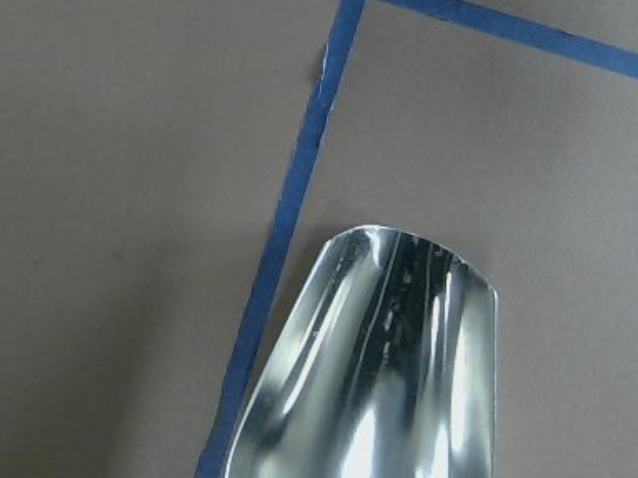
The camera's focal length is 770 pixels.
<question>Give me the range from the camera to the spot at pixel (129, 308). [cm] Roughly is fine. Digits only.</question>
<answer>32</answer>
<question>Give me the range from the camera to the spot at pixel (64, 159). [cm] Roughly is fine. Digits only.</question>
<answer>31</answer>
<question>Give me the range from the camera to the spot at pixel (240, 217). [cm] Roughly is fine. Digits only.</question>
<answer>32</answer>
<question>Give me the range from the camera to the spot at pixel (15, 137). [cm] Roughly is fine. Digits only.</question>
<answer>31</answer>
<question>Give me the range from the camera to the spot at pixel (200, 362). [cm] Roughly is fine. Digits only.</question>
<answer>32</answer>
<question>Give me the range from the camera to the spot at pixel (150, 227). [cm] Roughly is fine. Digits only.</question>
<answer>31</answer>
